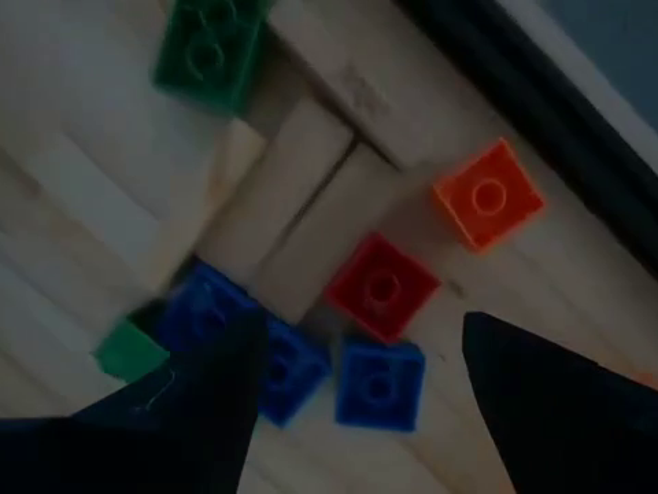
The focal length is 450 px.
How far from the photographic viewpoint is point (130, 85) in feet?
0.593

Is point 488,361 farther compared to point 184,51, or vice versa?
point 184,51

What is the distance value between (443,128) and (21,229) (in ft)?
0.598

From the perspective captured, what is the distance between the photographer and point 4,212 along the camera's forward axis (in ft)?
0.609

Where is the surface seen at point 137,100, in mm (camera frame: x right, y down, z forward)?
(-78, -60, 181)

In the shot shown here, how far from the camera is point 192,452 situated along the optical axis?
64 mm

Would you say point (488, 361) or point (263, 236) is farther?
point (263, 236)

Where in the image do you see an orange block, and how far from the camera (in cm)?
(484, 195), 16.8 cm

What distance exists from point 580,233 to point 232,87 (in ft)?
0.511

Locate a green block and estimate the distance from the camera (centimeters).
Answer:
(211, 50), 16.0 centimeters

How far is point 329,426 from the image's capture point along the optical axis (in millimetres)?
199

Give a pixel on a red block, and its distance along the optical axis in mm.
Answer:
(381,286), 171 mm

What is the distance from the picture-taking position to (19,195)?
185mm

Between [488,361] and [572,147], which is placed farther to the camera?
[572,147]

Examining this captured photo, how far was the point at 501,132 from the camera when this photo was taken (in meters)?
0.182

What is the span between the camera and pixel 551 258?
0.192m

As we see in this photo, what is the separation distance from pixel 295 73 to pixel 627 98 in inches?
5.47

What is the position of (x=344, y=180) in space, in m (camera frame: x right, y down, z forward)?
(0.006, -0.026, 0.174)

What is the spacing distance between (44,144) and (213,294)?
96 mm

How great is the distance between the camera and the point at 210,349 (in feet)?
0.265
